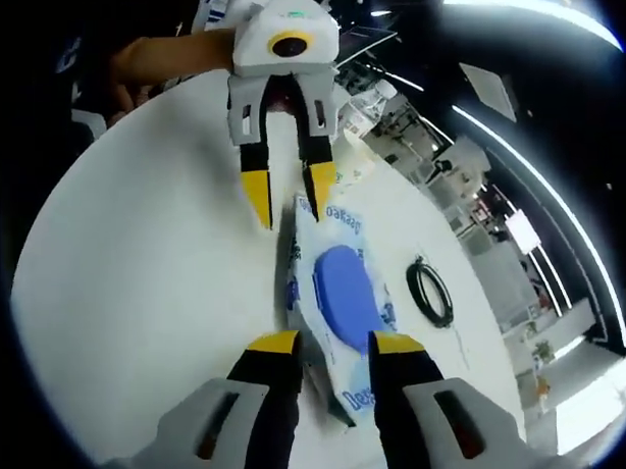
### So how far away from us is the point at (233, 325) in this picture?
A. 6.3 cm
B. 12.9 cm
B

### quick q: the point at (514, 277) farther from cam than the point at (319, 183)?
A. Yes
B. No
A

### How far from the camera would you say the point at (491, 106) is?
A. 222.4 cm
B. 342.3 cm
A

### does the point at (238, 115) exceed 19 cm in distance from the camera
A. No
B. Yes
A

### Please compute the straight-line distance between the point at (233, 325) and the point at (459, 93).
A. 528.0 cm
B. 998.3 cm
A

